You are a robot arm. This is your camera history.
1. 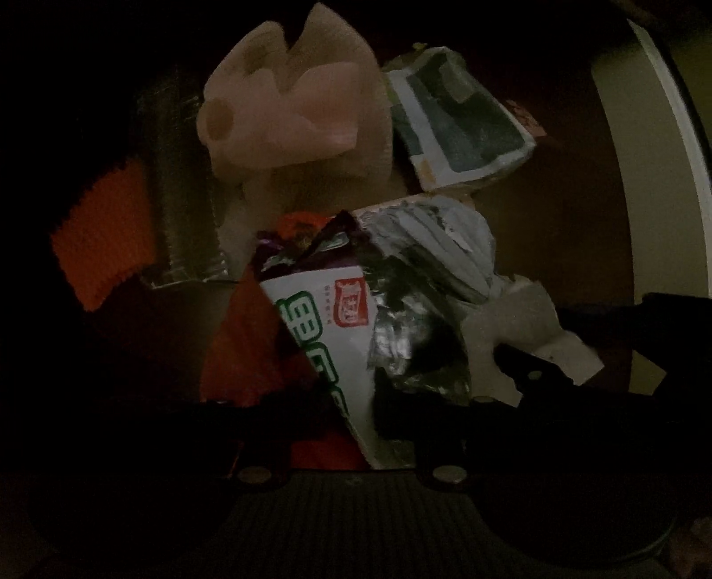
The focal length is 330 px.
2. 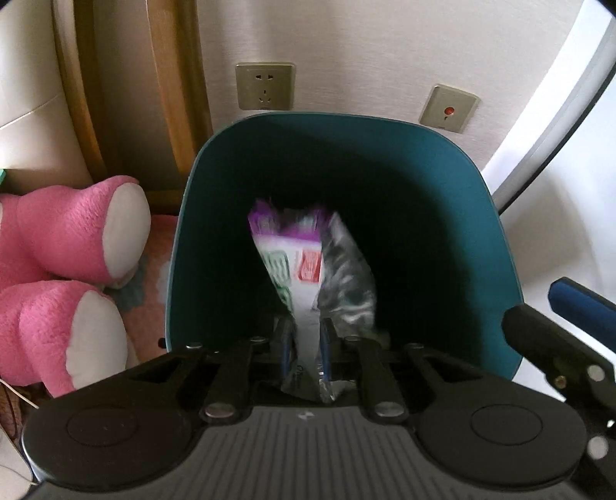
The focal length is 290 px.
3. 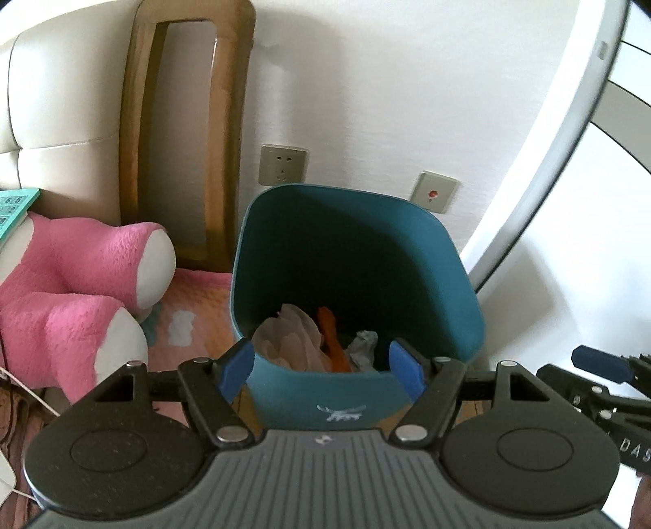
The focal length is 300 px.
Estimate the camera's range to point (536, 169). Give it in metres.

0.423 m

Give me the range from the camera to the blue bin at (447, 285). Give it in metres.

0.292 m

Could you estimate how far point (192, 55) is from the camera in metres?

0.299 m

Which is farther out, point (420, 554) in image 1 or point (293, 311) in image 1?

point (293, 311) in image 1

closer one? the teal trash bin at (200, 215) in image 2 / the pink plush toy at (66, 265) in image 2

the teal trash bin

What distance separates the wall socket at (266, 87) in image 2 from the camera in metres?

0.354 m

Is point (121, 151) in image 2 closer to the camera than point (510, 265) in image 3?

yes

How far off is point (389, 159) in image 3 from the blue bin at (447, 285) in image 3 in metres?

0.296 m

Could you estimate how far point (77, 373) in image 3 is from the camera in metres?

0.209 m

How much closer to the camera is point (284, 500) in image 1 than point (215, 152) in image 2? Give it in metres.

0.135 m

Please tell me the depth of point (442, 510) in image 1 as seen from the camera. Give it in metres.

0.049 m

